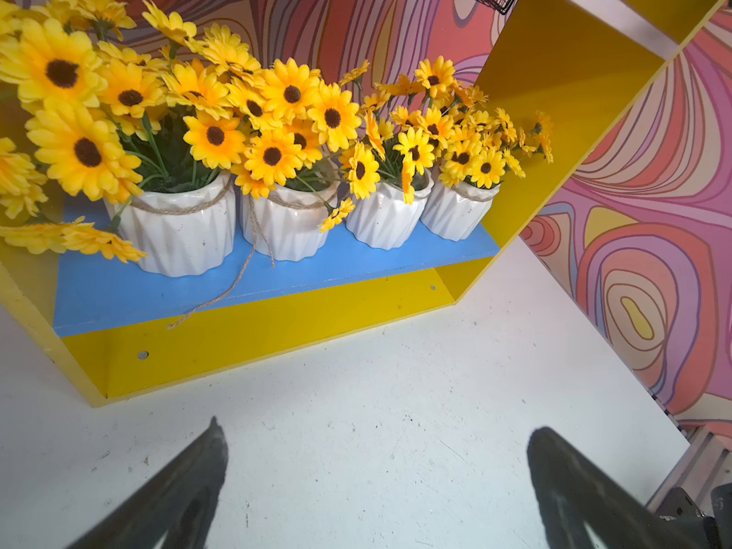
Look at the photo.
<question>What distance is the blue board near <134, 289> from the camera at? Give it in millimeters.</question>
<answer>250 mm</answer>
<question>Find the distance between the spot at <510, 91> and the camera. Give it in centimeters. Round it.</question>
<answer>42 cm</answer>
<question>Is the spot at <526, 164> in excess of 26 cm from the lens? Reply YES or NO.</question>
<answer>YES</answer>
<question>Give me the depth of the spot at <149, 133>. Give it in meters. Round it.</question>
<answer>0.20 m</answer>
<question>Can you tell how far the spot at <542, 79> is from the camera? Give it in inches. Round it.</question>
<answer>15 in</answer>
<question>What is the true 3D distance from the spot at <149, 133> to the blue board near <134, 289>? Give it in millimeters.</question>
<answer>117 mm</answer>
